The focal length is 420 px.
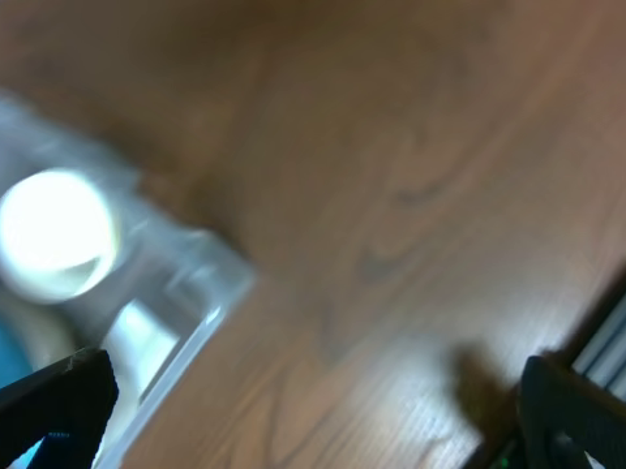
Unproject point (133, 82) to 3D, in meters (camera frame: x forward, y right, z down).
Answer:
(0.457, -0.196, -0.166)

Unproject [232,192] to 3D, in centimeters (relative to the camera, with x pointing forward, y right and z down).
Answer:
(44.0, -8.3, -4.4)

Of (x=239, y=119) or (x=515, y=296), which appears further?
(x=239, y=119)

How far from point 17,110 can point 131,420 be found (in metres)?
0.386

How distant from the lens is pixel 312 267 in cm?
42.5

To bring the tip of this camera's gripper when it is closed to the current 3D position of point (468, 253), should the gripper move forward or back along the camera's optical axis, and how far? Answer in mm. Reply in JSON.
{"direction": "forward", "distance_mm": 295}

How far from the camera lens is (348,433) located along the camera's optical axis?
42.6 cm

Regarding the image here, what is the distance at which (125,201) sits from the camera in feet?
1.544

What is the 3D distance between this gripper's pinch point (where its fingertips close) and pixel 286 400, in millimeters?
373

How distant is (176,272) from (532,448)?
0.415 metres

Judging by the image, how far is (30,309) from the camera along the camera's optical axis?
1.500 feet

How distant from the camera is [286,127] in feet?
1.387

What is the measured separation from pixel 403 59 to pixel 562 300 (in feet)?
0.857

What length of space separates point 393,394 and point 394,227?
0.163 m

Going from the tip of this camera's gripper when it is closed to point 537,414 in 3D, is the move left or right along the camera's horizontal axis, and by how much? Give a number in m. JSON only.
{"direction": "right", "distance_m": 0.047}

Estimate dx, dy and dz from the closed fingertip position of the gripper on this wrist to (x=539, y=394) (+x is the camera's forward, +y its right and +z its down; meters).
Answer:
(-0.008, 0.047, -0.001)

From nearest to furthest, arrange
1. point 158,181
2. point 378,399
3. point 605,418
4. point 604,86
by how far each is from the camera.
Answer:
point 605,418 < point 604,86 < point 378,399 < point 158,181

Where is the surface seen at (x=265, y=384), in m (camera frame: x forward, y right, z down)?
(0.444, -0.050, 0.158)

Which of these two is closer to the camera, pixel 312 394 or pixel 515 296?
pixel 515 296

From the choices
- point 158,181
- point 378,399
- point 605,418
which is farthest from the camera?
point 158,181

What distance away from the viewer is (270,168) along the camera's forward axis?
1.407 feet

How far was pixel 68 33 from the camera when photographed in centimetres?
47.2

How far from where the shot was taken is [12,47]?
490 millimetres

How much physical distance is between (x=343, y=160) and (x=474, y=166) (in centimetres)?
12.0

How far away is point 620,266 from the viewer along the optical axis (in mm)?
362

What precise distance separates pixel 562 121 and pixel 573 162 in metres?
0.036

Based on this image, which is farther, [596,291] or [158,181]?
[158,181]
